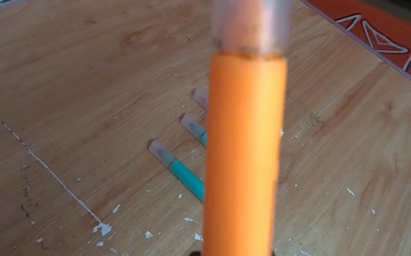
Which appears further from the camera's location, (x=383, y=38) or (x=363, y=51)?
(x=383, y=38)

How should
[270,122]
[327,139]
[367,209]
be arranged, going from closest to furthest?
[270,122]
[367,209]
[327,139]

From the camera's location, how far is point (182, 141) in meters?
0.402

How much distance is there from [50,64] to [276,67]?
44.1 cm

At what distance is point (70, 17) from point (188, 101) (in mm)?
235

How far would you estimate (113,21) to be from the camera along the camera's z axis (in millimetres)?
496

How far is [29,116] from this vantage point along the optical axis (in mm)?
384

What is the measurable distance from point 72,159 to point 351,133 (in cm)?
38.0

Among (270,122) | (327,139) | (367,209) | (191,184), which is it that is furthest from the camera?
(327,139)

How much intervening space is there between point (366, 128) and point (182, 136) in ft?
0.933

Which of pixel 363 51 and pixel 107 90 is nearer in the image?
pixel 107 90

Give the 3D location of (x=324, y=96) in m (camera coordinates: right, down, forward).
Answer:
(0.194, -0.050, 0.486)

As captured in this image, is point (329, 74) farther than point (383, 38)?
No

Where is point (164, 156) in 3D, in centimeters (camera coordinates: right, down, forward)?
(-4.6, 2.9, 37.4)

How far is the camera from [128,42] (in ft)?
1.568

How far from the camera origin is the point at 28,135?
372mm

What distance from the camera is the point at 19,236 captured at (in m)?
0.318

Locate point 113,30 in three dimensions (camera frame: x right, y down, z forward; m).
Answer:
(-0.145, -0.148, 0.487)

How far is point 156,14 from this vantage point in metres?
0.525

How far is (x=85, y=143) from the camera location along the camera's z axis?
379 mm

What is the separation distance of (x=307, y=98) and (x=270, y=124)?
0.446 meters

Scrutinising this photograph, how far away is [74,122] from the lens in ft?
1.279

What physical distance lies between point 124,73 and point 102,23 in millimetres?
109
